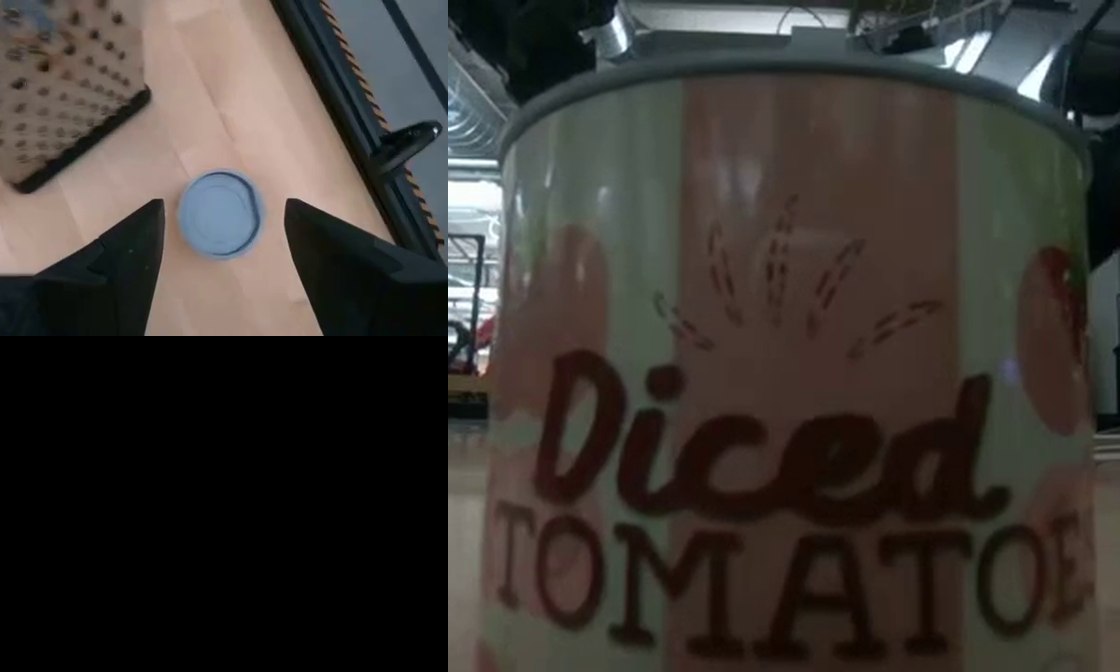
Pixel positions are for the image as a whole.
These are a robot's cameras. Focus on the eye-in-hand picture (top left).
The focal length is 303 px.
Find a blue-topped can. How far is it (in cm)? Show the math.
Location: (218, 212)
Endpoints: (220, 171), (220, 259)
Apparent size = 259 - 171 = 88 px
Actual size ≈ 6.6 cm
Depth = focal length · actual size / apparent size = 303 · 6.6 / 88 = 22.7 cm
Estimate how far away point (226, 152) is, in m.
0.26
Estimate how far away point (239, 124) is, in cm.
26.5
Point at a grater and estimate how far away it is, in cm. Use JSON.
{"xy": [21, 85], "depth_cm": 13.5}
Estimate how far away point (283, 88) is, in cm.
27.9
